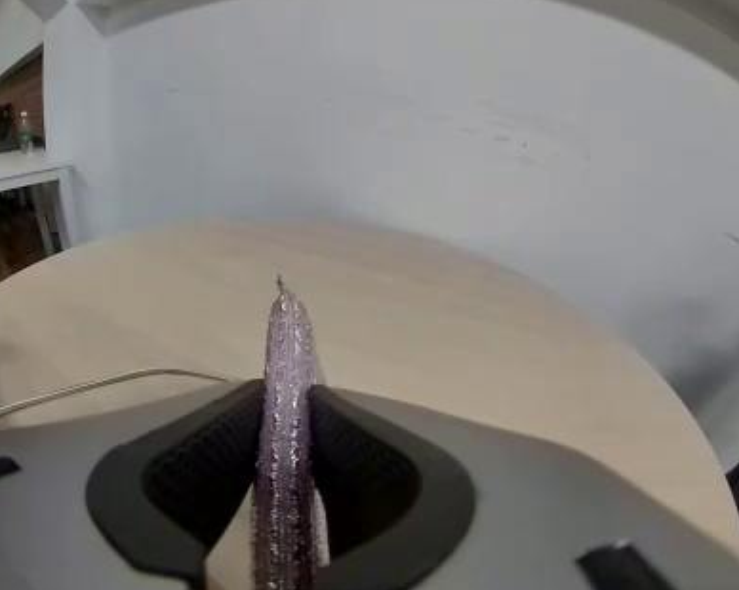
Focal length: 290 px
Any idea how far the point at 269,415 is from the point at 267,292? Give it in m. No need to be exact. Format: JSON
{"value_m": 0.31}
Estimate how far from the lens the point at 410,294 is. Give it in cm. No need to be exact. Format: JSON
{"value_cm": 48}
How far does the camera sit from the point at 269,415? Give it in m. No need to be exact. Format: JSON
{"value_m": 0.10}
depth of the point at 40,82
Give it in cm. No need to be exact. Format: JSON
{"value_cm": 84}
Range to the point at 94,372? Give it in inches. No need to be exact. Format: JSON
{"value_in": 8}
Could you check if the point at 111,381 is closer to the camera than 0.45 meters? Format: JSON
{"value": true}
